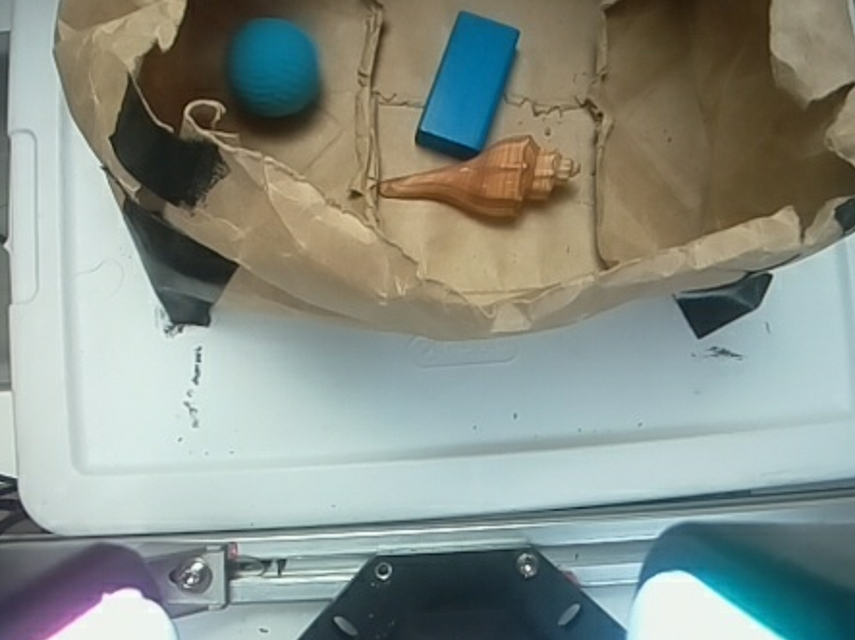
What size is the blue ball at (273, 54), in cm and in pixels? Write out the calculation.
Actual span ≈ 4.3 cm
Edges: (273, 18), (273, 116)
Span in the image = 116 − 18 = 98 px
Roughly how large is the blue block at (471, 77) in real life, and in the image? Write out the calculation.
Actual span ≈ 6.5 cm
Edges: (445, 153), (491, 20)
Span in the image = √((491 − 445)² + (153 − 20)²) = 141 px
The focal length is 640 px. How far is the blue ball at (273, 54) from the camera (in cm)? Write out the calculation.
Distance = focal length × actual span ÷ span in the image = 640 × 4.3 ÷ 98 = 28.1 cm
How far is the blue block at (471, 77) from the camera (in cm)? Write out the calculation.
Distance = focal length × actual span ÷ span in the image = 640 × 6.5 ÷ 141 = 29.5 cm
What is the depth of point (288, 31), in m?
0.28
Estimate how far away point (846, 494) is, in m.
0.28
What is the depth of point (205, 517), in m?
0.28
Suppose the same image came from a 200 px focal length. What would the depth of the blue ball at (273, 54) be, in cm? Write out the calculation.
Distance = focal length × actual span ÷ span in the image = 200 × 4.3 ÷ 98 = 8.8 cm
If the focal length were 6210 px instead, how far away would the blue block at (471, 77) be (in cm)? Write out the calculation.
Distance = focal length × actual span ÷ span in the image = 6210 × 6.5 ÷ 141 = 286.3 cm
